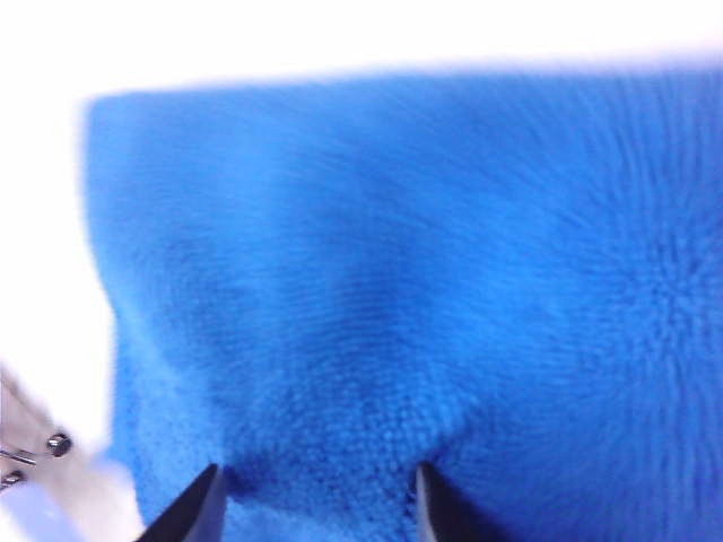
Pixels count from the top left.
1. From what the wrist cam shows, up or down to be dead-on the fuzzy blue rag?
up
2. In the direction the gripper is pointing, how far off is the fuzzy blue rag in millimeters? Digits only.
30
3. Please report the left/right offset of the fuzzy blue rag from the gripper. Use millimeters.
right by 9
